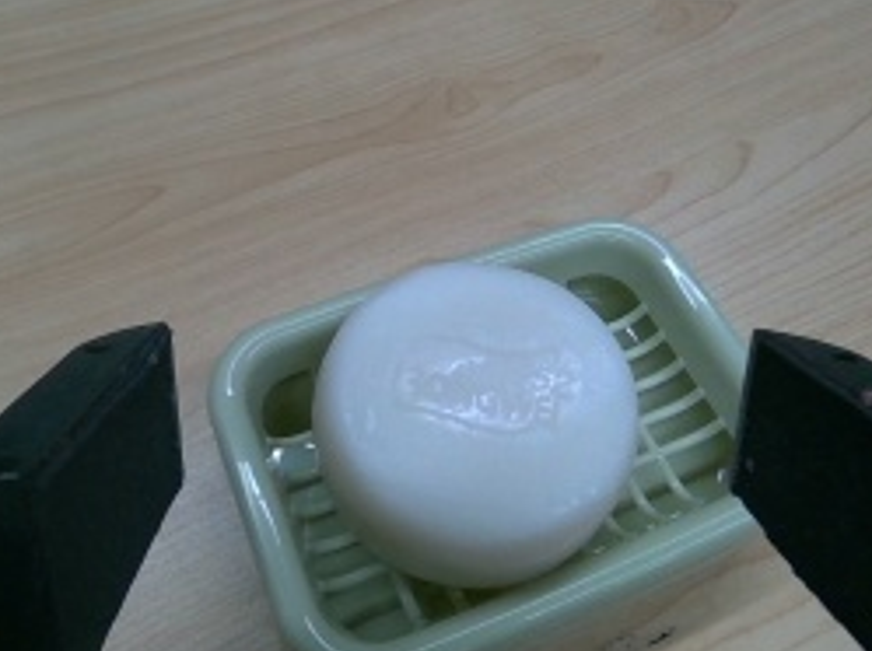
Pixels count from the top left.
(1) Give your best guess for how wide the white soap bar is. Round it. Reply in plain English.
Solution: About 6 cm, judging by the image.
